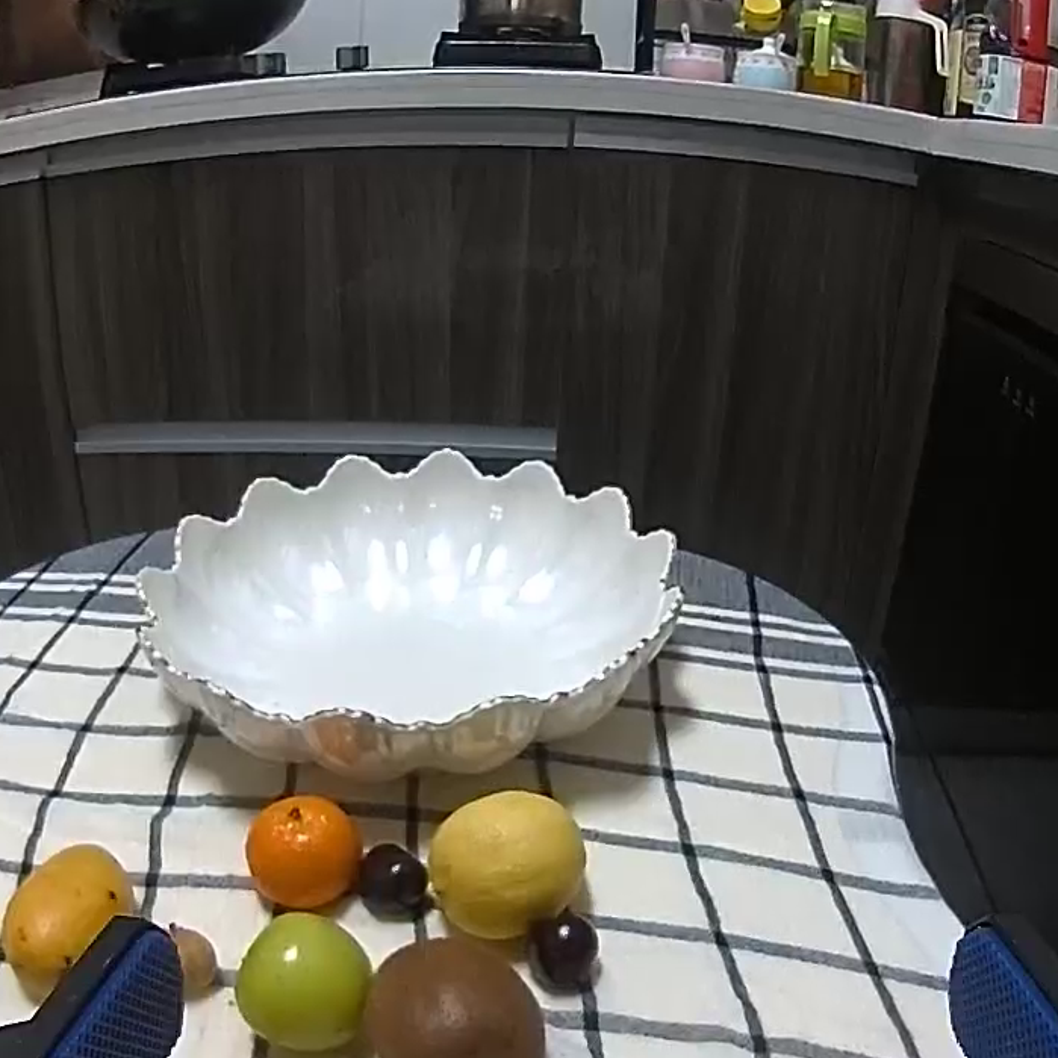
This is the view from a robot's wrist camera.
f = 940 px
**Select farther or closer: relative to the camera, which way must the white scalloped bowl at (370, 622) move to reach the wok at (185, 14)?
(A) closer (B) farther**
B

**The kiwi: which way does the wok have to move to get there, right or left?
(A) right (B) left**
A

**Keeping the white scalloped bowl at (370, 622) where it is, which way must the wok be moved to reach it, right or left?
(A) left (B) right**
B

